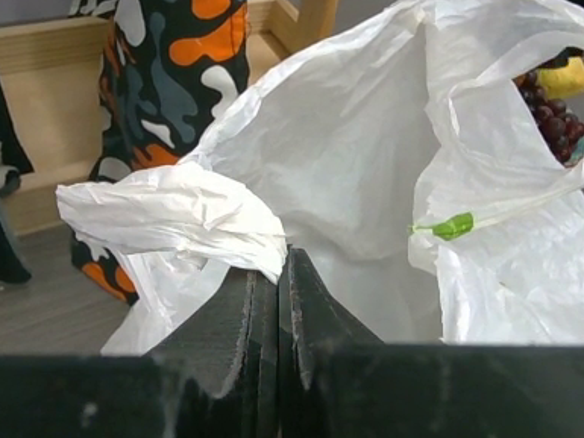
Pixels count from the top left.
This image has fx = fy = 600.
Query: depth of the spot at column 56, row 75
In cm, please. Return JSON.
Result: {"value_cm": 62.4}
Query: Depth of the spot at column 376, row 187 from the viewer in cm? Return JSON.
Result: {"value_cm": 38.8}
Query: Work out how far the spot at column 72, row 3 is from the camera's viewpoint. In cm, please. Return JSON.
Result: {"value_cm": 66.1}
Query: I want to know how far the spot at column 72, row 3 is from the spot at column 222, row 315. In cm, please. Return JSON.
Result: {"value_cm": 66.5}
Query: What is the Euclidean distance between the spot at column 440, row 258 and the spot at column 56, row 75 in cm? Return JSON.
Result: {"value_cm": 50.3}
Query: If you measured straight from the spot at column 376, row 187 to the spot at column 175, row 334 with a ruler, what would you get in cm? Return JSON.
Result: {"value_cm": 30.9}
